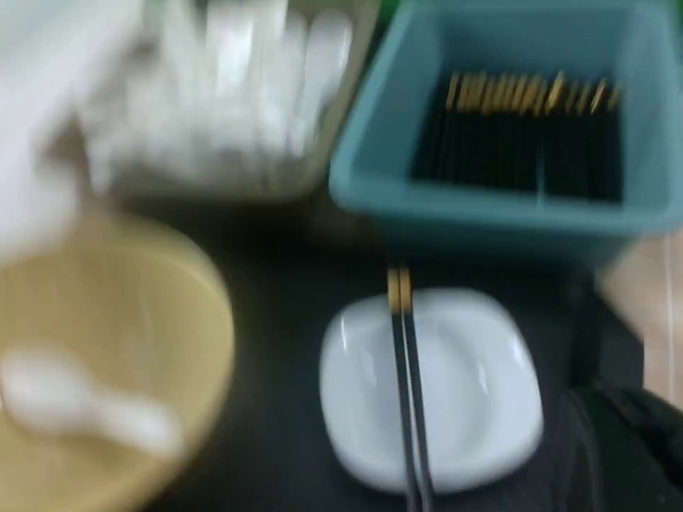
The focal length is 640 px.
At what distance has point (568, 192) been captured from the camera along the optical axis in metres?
0.465

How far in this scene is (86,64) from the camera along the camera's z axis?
527 mm

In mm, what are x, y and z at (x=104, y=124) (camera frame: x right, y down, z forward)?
(-178, -99, 500)

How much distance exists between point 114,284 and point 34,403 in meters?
0.081

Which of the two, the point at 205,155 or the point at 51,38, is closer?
the point at 205,155

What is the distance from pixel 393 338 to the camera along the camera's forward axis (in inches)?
15.58

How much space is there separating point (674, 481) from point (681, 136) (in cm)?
36.6

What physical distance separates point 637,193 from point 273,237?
250 millimetres

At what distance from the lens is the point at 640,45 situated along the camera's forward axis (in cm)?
49.3

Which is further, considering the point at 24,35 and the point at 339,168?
the point at 24,35

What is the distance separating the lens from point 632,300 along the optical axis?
0.416 meters

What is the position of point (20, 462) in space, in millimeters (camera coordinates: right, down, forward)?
(-176, 114, 363)

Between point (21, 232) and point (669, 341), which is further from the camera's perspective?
point (21, 232)

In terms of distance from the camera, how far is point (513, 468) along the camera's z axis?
358mm

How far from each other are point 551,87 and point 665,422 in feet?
1.605

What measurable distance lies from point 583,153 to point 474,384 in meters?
0.218

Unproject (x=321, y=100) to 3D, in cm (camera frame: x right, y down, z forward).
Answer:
(-1.3, -10.7, 44.7)

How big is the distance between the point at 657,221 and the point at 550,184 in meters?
0.140

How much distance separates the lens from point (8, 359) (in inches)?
15.83

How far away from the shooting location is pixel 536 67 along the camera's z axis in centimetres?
54.5

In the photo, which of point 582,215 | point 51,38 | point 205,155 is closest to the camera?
point 582,215

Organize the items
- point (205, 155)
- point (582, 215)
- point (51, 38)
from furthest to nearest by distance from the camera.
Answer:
point (51, 38) → point (205, 155) → point (582, 215)

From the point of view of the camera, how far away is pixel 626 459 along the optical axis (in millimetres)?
84
